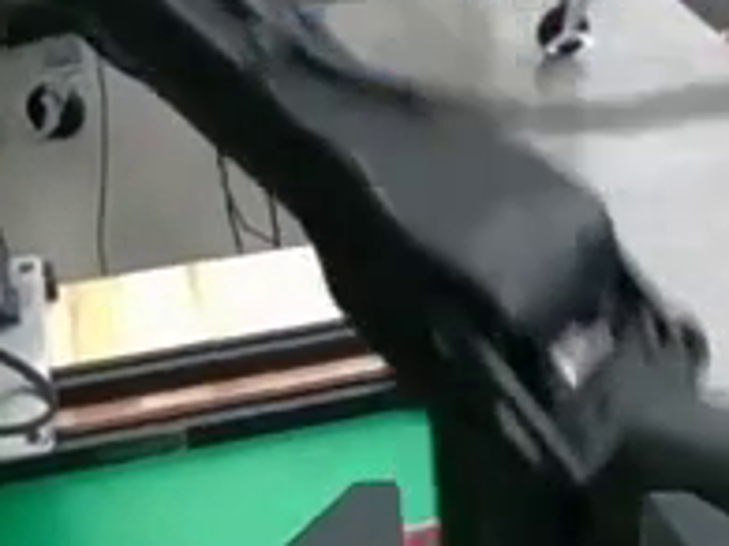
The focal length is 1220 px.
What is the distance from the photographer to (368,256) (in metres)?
0.36

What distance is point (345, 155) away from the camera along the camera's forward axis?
357mm

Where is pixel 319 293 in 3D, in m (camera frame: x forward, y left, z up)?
(0.846, 0.030, -0.015)

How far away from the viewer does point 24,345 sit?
2.585 feet

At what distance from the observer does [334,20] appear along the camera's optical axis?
121.59 inches

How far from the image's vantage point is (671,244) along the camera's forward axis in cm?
235.9

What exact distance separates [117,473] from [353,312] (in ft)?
1.29

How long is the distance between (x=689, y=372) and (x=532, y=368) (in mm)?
65

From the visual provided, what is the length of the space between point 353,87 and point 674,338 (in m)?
0.13

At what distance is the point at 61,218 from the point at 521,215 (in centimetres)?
207.3

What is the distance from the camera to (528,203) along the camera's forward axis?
36.6cm

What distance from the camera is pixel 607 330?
1.230 feet

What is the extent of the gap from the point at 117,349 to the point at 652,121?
2.13m

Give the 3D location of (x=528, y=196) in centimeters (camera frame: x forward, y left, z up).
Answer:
(36.7, -5.0, 2.3)

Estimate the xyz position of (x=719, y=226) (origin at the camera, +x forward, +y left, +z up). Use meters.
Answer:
(2.418, -0.715, 0.093)

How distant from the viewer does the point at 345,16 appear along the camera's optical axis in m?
3.15

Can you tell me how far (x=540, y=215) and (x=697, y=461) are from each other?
8.6 cm

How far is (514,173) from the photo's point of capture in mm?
373
